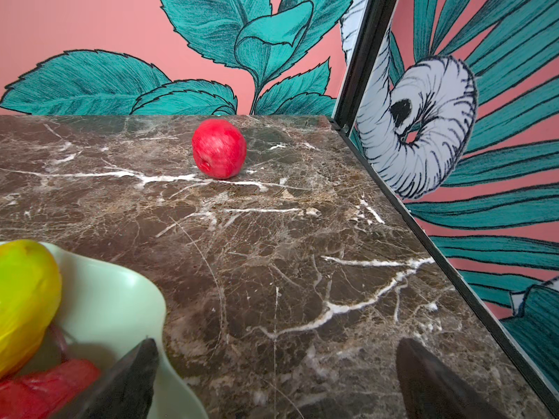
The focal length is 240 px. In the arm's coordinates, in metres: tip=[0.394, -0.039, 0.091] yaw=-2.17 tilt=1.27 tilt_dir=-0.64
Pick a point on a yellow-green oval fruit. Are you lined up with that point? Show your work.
Yellow-green oval fruit: at (3, 287)
Where the gripper would land if lowered vertically: (263, 396)
Error right in the picture: about -0.118 m
Error up in the picture: about 0.018 m
Picture right, in the arm's axes = (cos(yaw), sin(yaw)) = (cos(-2.17), sin(-2.17)) = (-0.564, -0.826)
Picture up, in the arm's axes = (-sin(yaw), cos(yaw)) = (0.826, -0.564)
Move = error right * picture right + error up * picture up = -0.118 * (-0.564, -0.826) + 0.018 * (0.826, -0.564) = (0.081, 0.087) m
Goal = tip + move = (0.394, -0.039) + (0.081, 0.087) = (0.475, 0.048) m
Length of the move = sqrt(0.081^2 + 0.087^2) = 0.119 m
Lined up (within 0.02 m)? 0.119 >= 0.02, so no
